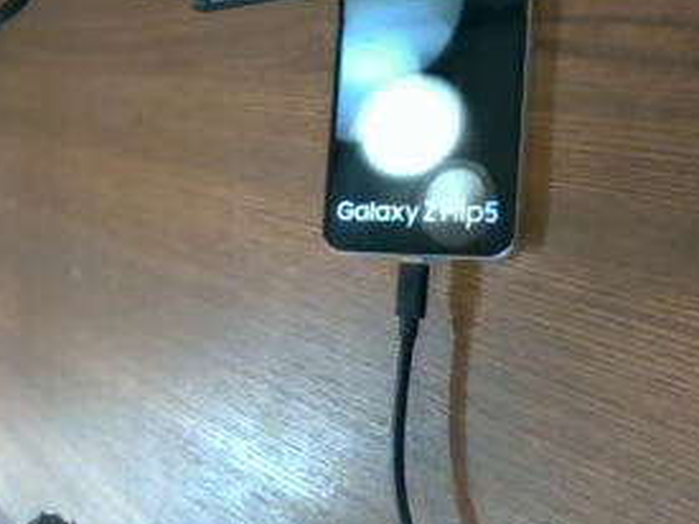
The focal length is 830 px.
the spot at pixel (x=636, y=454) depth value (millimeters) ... 232
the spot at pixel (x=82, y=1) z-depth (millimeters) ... 505
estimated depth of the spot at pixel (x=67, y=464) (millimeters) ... 471
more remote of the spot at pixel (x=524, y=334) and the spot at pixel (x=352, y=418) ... spot at pixel (x=352, y=418)
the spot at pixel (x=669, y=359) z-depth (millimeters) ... 228
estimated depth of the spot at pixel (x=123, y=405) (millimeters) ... 432
